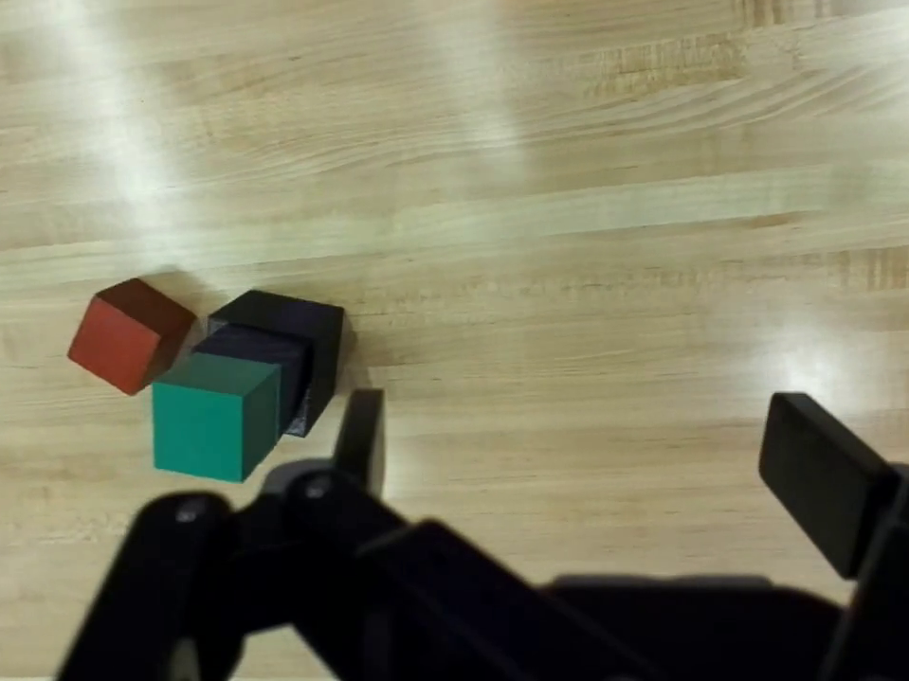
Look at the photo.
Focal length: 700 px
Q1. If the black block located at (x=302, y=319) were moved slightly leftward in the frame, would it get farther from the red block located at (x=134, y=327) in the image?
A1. no

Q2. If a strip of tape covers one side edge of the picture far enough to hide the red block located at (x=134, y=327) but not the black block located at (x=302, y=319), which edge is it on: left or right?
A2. left

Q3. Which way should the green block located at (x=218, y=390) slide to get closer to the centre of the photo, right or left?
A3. right

